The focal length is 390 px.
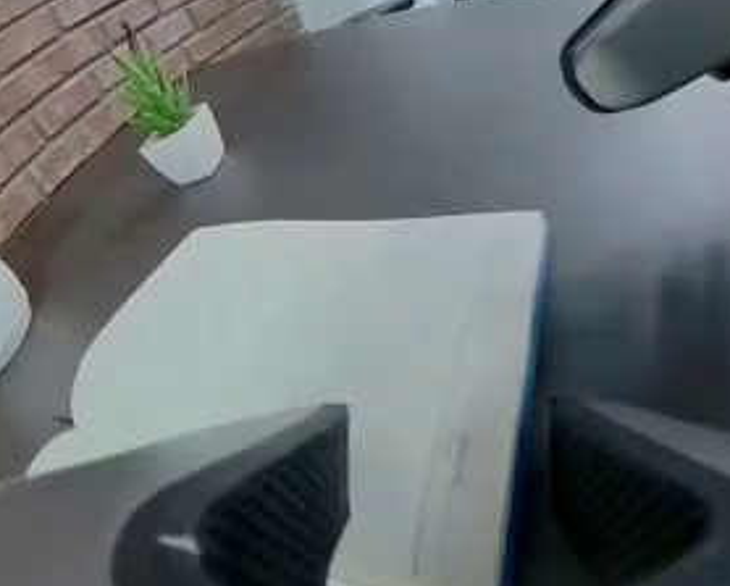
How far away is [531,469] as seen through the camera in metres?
0.12

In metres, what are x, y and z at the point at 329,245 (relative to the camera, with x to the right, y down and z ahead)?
(-0.018, -0.024, 0.204)

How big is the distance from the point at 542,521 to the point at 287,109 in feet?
1.26

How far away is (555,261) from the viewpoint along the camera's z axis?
0.503 feet

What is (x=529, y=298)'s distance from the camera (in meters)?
0.14

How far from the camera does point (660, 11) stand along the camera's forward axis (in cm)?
6.2

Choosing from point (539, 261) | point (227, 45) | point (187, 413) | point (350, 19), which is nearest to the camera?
point (539, 261)

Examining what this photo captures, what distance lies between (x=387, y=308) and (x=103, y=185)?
460 millimetres

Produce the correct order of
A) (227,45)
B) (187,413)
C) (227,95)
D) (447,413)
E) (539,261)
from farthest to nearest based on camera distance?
(227,45) > (227,95) > (187,413) > (539,261) > (447,413)

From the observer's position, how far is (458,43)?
0.33m

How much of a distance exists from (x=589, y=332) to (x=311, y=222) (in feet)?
0.51

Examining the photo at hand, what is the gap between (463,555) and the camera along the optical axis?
10.1 centimetres

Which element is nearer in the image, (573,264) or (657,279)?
(657,279)

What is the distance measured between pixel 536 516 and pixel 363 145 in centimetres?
24.1

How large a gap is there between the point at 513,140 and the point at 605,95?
5.04 inches

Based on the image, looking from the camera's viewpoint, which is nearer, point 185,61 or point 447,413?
point 447,413

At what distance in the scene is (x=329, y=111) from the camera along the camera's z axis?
32.7cm

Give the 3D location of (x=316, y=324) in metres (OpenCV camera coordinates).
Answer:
(-0.021, 0.014, 0.175)

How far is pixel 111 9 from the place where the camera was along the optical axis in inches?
21.42

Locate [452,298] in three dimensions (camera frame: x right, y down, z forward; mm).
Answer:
(34, 3, 153)

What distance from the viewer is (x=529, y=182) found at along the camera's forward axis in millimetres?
186

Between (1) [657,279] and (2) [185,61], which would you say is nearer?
(1) [657,279]

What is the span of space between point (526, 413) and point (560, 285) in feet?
0.18
